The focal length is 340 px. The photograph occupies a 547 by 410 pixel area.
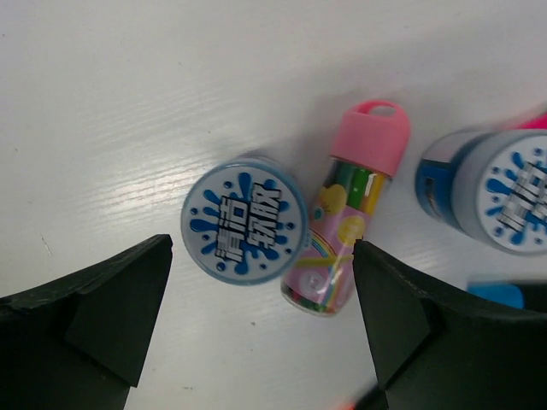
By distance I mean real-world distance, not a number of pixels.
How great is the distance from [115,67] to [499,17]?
249mm

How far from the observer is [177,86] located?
8.68 inches

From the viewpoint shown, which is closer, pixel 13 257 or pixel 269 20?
pixel 269 20

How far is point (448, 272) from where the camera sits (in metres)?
0.244

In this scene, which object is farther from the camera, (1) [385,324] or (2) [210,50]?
(2) [210,50]

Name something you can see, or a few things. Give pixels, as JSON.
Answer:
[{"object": "clear tube", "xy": [342, 231]}]

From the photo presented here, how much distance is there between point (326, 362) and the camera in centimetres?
25.9

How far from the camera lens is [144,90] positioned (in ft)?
0.725

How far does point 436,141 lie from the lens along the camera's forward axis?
8.90 inches

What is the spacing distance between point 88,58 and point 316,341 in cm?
25.5

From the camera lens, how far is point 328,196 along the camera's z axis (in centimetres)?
19.9

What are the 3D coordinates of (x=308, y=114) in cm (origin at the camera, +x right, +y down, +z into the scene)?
(2.4, -6.3, 22.3)

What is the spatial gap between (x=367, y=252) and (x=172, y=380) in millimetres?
216

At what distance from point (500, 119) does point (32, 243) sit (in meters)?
0.340

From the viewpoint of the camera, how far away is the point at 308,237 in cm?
20.3

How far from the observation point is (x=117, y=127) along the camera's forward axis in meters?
0.226

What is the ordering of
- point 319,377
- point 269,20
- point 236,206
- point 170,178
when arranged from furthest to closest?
point 319,377
point 170,178
point 269,20
point 236,206

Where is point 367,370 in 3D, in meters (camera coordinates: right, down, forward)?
(0.074, 0.127, 0.260)
